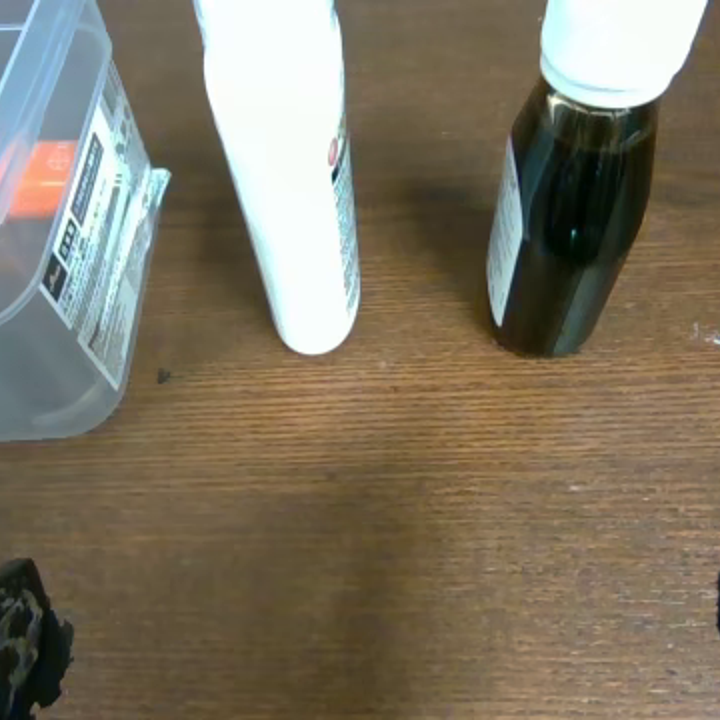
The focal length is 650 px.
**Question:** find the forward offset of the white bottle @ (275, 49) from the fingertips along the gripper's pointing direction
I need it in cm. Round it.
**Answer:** around 7 cm

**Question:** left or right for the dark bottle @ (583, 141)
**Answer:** right

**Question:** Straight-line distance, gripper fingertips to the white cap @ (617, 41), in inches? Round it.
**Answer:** around 4 in

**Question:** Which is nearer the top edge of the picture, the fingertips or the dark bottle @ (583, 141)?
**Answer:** the dark bottle @ (583, 141)

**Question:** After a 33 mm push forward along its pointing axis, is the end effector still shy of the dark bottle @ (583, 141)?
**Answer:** yes

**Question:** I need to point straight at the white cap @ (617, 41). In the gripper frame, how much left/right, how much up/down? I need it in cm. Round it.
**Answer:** right: 5 cm, up: 8 cm

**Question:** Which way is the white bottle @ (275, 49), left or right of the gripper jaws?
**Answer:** left

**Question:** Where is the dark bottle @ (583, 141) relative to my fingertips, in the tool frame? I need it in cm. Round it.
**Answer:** right: 5 cm, up: 6 cm, forward: 8 cm

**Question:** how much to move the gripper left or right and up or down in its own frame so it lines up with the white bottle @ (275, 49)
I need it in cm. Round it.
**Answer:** left: 2 cm, up: 7 cm

